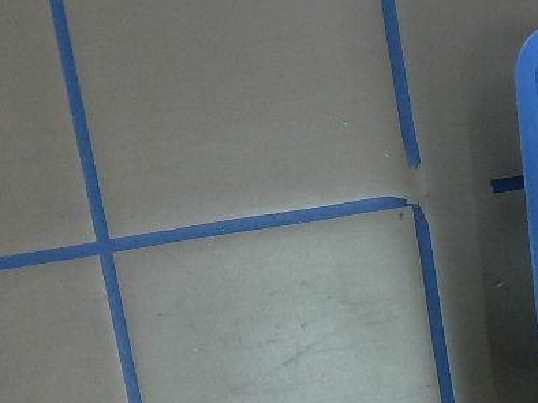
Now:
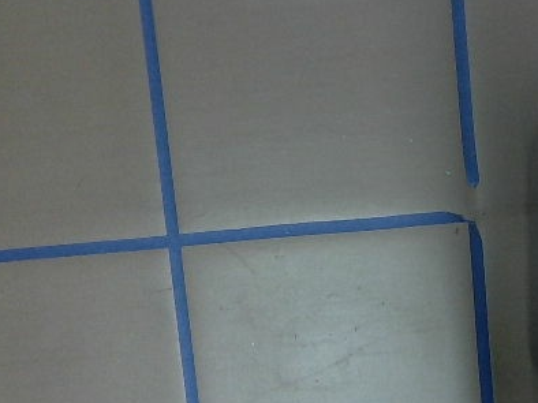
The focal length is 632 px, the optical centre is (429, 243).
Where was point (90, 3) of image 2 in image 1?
out of view
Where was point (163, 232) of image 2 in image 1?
[92, 239]
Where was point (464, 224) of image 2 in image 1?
[409, 208]
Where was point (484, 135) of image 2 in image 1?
[421, 113]
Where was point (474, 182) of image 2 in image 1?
[415, 163]
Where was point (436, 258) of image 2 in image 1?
[381, 246]
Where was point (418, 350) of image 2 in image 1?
[370, 343]
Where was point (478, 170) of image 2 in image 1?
[418, 149]
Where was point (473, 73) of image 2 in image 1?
[405, 47]
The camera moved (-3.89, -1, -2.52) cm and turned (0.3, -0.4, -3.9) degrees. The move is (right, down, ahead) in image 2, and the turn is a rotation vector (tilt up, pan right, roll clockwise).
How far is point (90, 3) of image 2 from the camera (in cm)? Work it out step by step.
Match in image 1: out of view, so can't triangulate
Depth by eye ≈ 49.1 cm
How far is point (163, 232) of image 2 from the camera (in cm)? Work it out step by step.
Match in image 1: (92, 239)
Lens distortion: small
With the camera's turn undone = (92, 239) rotated by (-0.3, 0.4, 3.9) degrees = (99, 220)
Shift in x = 99 - 163 = -64 px
Pixels from centre = 99 - 429 = -330 px
Depth = (focal length · move right - pixels from centre · move ahead) / shift = (632 · (-3.89) - (-330) · (-2.52)) / (-64) = (-2458.48 - 831.6) / (-64) = -3290.08 / (-64) = 51.4 cm
